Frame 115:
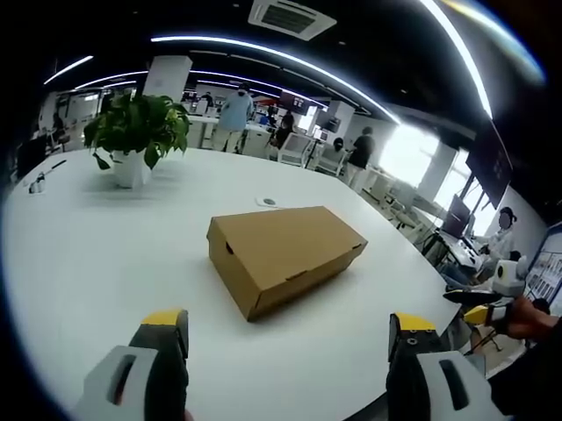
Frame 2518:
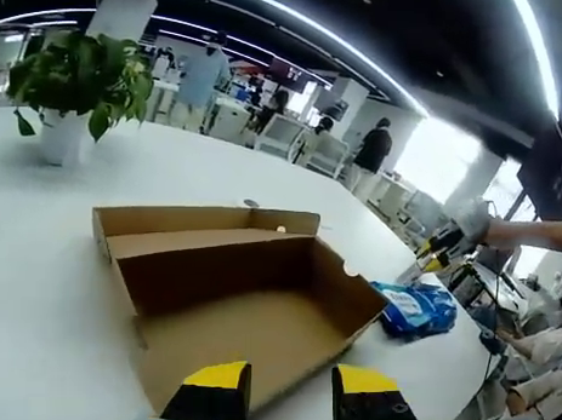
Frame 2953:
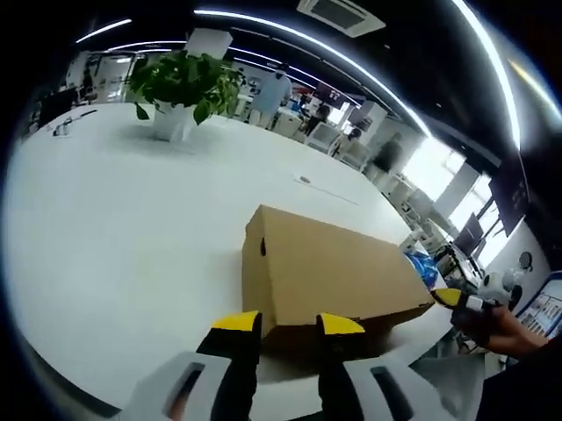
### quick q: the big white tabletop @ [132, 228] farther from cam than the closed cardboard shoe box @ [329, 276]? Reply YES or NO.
YES

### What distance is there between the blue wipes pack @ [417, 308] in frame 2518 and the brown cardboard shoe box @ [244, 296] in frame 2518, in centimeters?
about 34.0 cm

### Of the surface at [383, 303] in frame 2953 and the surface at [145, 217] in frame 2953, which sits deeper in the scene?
the surface at [145, 217] in frame 2953

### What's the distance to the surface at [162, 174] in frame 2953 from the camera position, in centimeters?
about 31.7 cm

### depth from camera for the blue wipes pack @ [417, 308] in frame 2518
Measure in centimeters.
about 42.5 cm

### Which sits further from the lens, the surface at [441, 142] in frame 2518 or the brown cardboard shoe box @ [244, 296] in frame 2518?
the surface at [441, 142] in frame 2518

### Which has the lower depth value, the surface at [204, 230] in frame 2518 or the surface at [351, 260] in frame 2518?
the surface at [204, 230] in frame 2518

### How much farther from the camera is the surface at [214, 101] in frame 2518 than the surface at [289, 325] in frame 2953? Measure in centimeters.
236.7 cm

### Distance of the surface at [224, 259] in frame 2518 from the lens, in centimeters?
about 27.7 cm

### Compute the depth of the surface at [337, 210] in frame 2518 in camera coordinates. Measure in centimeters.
about 88.3 cm

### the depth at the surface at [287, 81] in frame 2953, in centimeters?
about 197.5 cm

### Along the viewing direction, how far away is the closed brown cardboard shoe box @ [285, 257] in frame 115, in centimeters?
about 26.6 cm

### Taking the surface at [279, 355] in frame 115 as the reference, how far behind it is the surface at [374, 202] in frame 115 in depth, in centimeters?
about 385.1 cm

